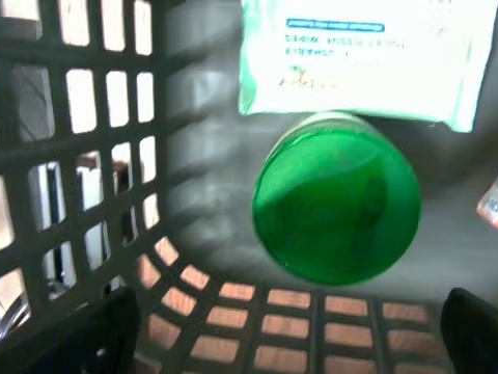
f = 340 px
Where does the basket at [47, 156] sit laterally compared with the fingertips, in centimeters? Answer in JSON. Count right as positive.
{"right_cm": -9.1}
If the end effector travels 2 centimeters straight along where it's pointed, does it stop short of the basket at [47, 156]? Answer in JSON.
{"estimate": true}
